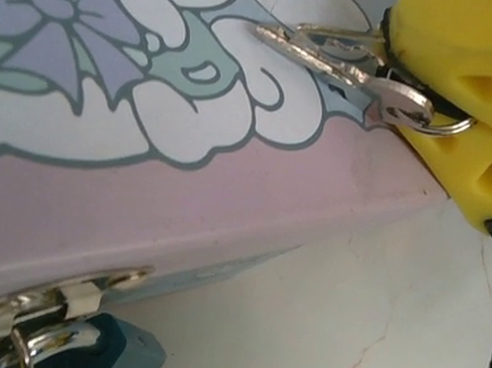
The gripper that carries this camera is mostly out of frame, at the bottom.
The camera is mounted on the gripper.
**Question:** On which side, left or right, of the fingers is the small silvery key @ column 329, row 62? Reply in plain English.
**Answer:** Aligning the TCP with the small silvery key @ column 329, row 62 requires a shift to the right.

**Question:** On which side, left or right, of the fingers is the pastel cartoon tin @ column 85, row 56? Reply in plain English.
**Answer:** Aligning the TCP with the pastel cartoon tin @ column 85, row 56 requires a shift to the left.

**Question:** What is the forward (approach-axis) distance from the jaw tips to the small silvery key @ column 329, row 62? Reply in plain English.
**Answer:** Measured along the approach axis, the fingertips are short of the small silvery key @ column 329, row 62 by 1.0 cm.

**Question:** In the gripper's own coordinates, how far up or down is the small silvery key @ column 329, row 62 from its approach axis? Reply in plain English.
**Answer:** The up/down move of the end effector in its own frame that lines it up with the small silvery key @ column 329, row 62 is 5.2 cm up.

